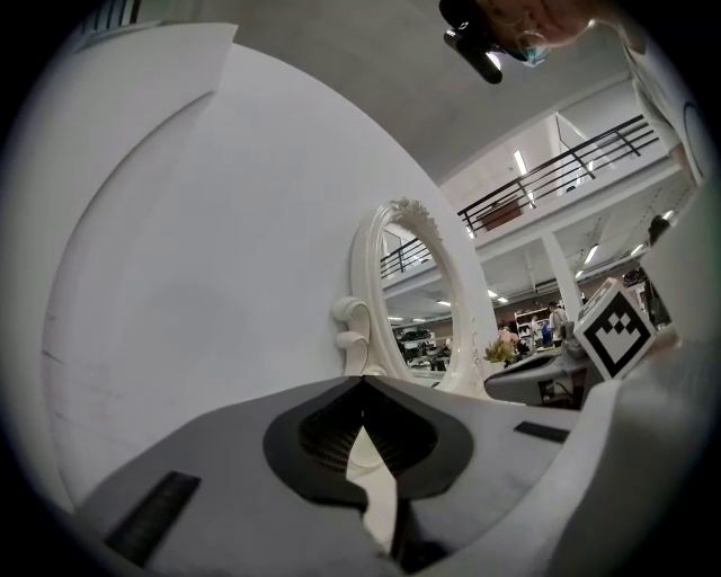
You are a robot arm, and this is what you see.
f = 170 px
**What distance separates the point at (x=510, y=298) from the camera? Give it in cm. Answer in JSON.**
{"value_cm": 522.4}

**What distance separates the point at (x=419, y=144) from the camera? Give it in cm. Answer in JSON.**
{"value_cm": 351.2}

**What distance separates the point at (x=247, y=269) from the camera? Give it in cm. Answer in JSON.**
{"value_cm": 25.7}

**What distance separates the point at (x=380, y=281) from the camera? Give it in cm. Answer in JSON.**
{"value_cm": 36.7}

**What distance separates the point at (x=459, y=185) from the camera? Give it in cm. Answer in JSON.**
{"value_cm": 442.0}

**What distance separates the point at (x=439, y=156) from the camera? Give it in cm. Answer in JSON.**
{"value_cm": 368.3}

